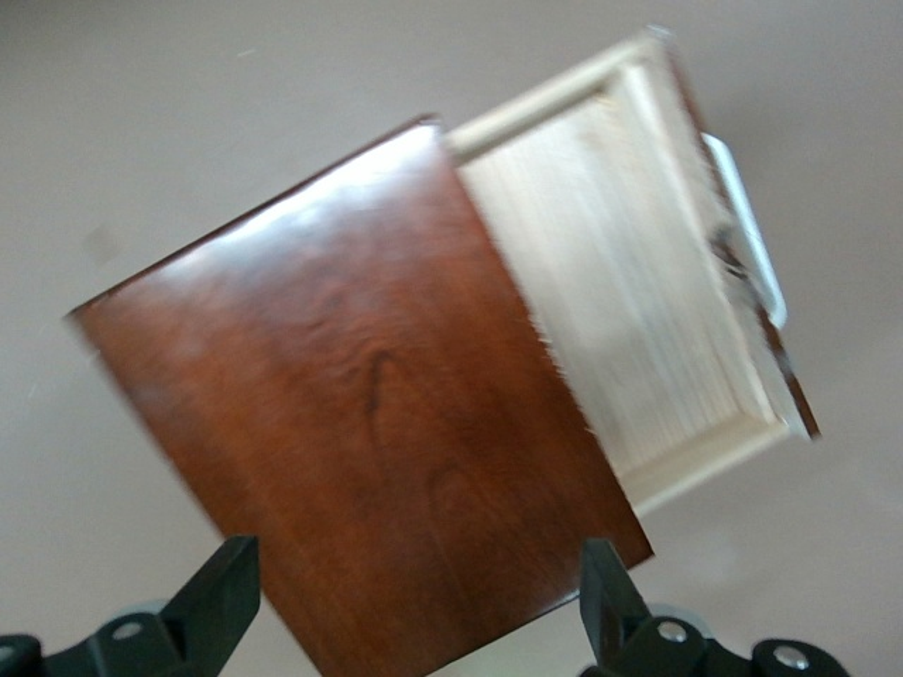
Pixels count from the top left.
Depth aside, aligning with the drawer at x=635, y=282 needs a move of 16cm right and 9cm up.
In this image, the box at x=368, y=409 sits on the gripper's left.
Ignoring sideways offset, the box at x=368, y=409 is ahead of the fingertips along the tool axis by 19cm.
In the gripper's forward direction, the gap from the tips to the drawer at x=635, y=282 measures 30cm.
